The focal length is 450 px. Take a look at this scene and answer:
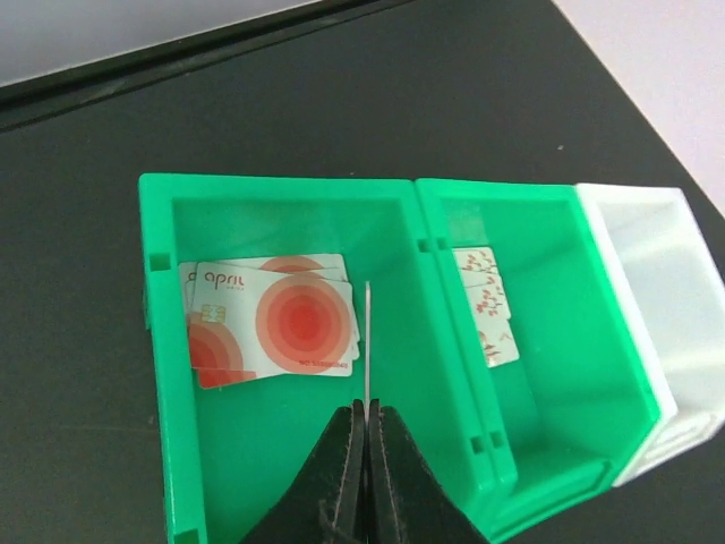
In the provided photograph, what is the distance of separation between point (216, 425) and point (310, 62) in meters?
0.258

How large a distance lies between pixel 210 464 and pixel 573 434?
21.5cm

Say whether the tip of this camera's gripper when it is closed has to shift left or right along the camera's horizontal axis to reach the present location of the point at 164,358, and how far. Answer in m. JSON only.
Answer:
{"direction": "left", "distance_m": 0.065}

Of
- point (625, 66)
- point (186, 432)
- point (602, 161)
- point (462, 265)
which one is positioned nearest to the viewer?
point (186, 432)

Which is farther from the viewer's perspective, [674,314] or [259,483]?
[674,314]

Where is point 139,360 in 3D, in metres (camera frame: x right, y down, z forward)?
(-0.108, 0.041, 0.213)

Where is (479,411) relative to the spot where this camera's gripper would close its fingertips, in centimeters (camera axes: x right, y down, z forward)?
(4.8, 2.4, 9.0)

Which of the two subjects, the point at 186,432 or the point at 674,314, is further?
the point at 674,314

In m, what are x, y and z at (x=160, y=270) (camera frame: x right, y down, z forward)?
(-0.071, -0.002, 0.154)

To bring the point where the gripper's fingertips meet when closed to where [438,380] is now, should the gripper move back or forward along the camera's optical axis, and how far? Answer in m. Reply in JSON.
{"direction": "forward", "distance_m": 0.096}

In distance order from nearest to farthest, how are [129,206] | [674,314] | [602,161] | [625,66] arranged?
[129,206] < [674,314] < [602,161] < [625,66]

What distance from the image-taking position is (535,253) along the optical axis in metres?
0.291

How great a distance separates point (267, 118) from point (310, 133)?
30 mm

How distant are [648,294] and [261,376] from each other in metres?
0.305

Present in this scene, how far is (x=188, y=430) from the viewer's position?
0.461ft

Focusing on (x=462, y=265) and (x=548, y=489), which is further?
(x=462, y=265)

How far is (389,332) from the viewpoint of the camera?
228 millimetres

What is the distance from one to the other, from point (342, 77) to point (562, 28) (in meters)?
0.336

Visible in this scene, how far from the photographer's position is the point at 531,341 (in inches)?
11.78

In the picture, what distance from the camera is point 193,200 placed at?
171 mm

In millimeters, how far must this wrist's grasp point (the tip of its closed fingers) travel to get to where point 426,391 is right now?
110

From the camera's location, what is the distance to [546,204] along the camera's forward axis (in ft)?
0.864

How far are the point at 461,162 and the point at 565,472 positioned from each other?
233 mm

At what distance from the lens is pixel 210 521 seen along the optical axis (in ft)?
0.651

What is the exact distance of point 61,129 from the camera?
0.236m

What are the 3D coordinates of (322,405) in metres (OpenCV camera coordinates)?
(-0.022, 0.069, 0.236)

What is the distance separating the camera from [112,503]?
18.9 cm
